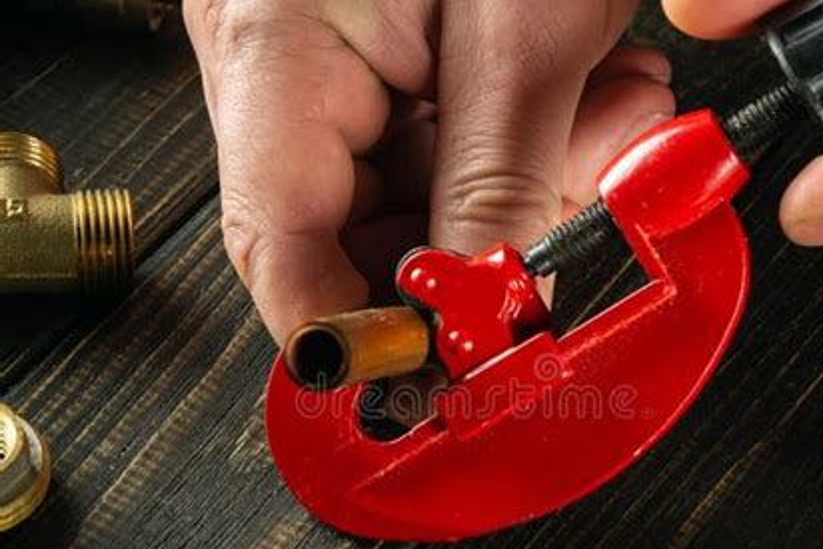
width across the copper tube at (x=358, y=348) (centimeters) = 1
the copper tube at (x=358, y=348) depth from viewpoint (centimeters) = 51
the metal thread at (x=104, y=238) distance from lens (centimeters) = 59
